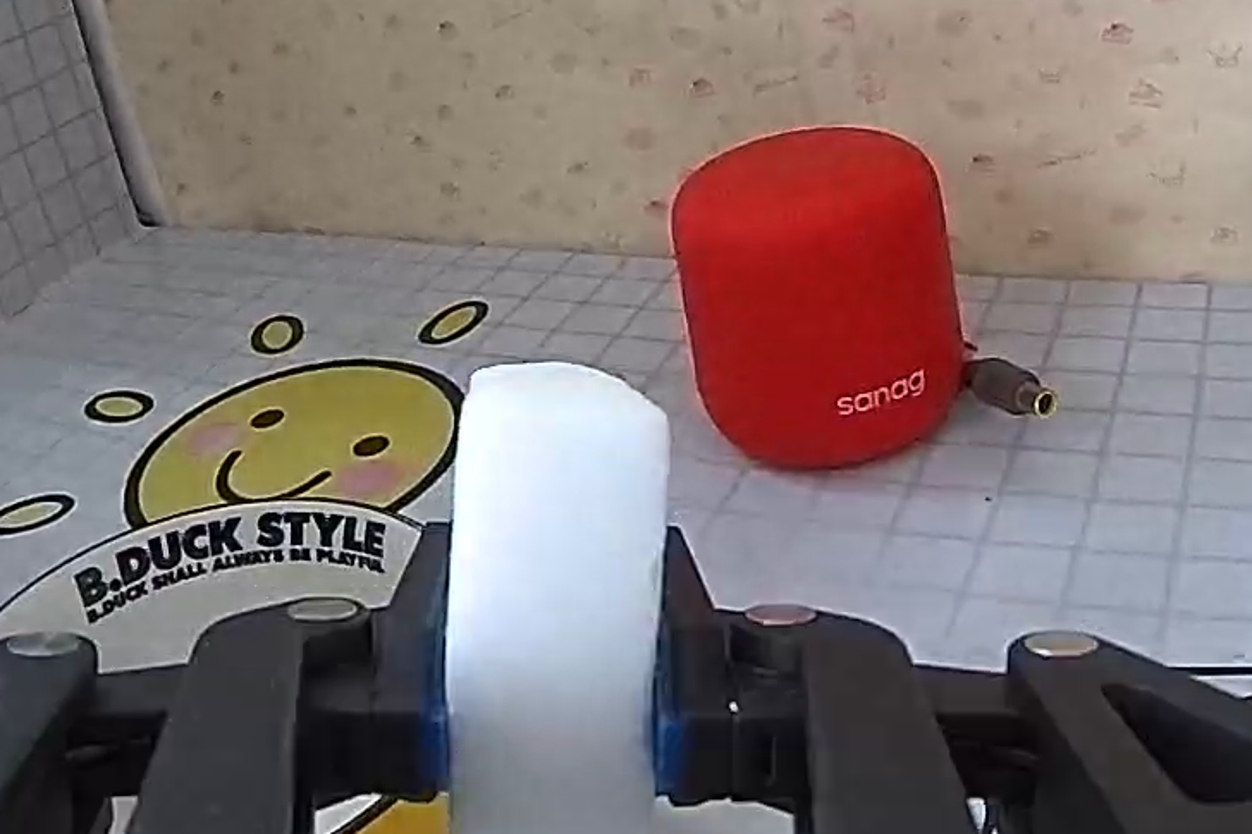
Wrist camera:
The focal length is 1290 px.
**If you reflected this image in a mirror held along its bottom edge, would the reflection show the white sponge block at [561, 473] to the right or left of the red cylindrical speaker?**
left

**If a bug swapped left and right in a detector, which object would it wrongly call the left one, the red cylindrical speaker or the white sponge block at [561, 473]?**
the red cylindrical speaker

